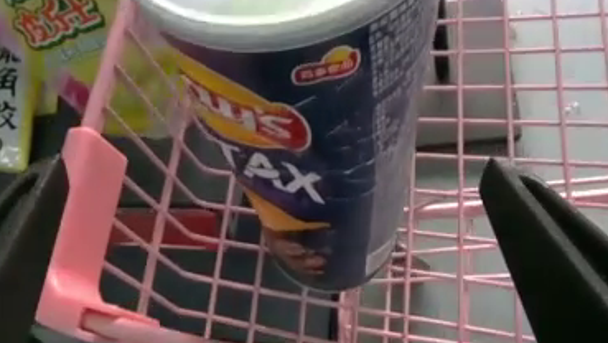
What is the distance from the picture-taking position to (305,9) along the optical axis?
0.092m

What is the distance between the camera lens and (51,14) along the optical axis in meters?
0.359

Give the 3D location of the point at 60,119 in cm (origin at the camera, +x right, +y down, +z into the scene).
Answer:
(-23.7, -5.1, 50.1)

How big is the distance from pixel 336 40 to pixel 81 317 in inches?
5.02

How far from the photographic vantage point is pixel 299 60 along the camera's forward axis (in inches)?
3.96

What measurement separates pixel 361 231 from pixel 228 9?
0.370ft

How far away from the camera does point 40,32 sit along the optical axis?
0.375 meters

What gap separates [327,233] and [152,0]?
0.356 ft

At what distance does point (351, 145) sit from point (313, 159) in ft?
0.033

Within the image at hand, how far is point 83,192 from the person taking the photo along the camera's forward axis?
19.2 centimetres

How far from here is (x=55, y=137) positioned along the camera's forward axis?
0.494 metres

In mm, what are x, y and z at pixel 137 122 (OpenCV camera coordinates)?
(-139, -41, 438)

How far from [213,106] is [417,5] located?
51mm

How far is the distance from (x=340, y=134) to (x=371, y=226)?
0.072 metres

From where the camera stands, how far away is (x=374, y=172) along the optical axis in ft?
0.503

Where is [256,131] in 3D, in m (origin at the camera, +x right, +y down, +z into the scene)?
(-0.012, -0.010, 0.129)

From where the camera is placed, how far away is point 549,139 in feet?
3.259

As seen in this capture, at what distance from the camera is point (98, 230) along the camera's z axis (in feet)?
0.636
